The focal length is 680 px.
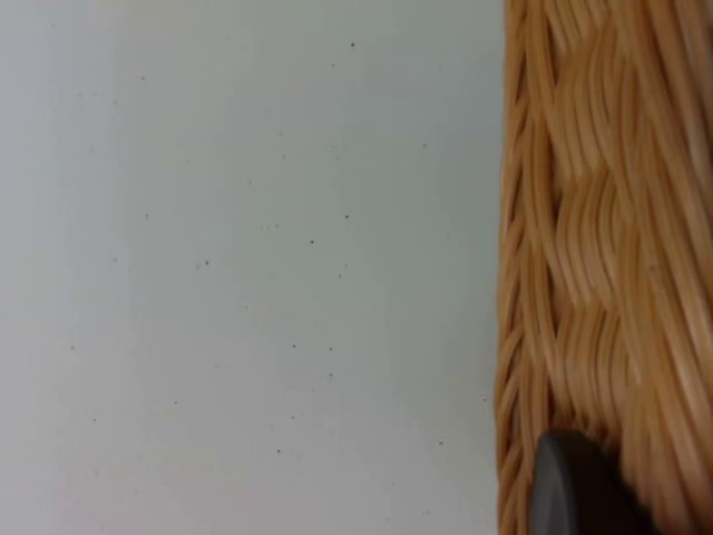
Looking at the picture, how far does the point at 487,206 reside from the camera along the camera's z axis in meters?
0.238

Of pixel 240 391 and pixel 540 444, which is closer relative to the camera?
pixel 540 444

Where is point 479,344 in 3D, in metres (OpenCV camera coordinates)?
(0.040, 0.022, 0.233)

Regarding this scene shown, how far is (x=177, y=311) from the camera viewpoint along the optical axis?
7.83 inches

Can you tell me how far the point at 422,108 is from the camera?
232 millimetres

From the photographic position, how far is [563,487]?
0.098m

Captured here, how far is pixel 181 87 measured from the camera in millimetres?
205

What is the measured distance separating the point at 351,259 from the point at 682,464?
0.133 metres

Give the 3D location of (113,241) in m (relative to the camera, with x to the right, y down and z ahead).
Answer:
(-0.070, -0.011, 0.194)

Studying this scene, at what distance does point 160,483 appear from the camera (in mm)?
193

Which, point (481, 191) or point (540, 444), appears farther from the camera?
point (481, 191)

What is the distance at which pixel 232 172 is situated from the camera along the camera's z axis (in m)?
0.208

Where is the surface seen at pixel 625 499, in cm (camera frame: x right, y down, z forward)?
(3.5, 3.0, 9.2)

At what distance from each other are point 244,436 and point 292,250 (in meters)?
0.058

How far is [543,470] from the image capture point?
112 mm

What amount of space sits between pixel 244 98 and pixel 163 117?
0.084 ft

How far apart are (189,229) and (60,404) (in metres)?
0.060

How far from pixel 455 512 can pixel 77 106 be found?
16.9 centimetres

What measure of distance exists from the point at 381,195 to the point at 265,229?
0.133 feet

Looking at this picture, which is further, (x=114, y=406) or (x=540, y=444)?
(x=114, y=406)

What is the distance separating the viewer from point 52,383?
186 mm
